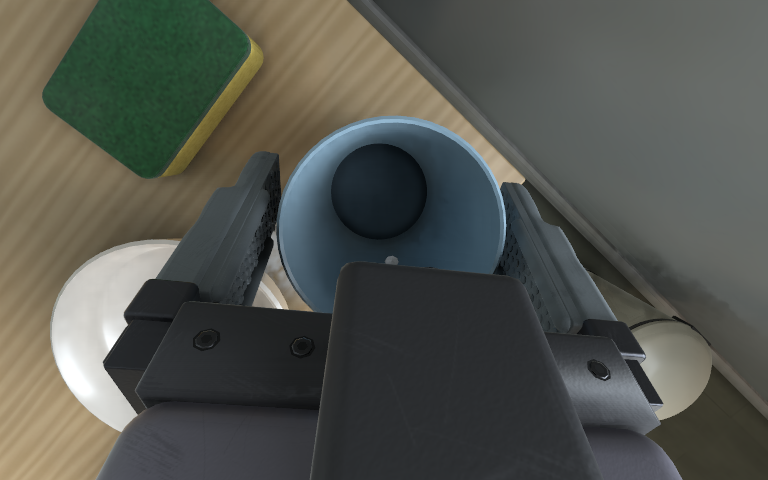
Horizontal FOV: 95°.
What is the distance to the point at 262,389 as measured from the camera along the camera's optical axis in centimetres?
6.0

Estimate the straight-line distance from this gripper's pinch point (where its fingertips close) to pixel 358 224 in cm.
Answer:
7.7

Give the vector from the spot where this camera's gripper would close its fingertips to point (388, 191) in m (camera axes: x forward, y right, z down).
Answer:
(0.069, 0.001, -0.011)

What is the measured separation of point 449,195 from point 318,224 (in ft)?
0.221

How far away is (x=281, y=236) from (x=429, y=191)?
0.125 metres

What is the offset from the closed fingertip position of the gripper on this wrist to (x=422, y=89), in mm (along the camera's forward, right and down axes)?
(58, 21, -72)

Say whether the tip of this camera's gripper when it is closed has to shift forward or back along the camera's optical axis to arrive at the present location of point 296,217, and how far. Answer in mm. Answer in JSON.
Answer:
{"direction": "back", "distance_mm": 22}

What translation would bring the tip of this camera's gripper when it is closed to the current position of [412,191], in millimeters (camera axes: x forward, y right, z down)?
(70, 16, -11)

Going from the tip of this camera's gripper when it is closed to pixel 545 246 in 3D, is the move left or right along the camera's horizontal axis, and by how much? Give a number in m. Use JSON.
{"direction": "right", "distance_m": 0.053}

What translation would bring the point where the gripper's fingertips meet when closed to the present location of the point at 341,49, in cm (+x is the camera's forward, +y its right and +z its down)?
(5.0, -2.7, -9.2)

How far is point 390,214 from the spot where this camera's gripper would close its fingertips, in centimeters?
7.3

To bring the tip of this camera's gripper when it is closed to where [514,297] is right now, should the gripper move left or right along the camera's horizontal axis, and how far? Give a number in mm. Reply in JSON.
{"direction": "right", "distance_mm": 18}

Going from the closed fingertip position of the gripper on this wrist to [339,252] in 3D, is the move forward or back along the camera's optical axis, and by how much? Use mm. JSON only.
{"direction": "forward", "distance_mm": 27}

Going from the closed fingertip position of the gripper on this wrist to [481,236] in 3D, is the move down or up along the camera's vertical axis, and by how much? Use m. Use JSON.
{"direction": "down", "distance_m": 0.019}

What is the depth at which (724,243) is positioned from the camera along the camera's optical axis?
521mm

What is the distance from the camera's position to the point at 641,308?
794 mm

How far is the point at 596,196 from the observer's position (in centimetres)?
74.7

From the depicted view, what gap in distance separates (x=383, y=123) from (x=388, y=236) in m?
0.128

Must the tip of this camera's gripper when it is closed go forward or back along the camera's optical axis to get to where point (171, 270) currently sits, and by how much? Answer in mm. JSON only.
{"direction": "back", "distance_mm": 68}

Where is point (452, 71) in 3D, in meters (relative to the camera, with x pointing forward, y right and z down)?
(0.768, 0.150, -0.368)
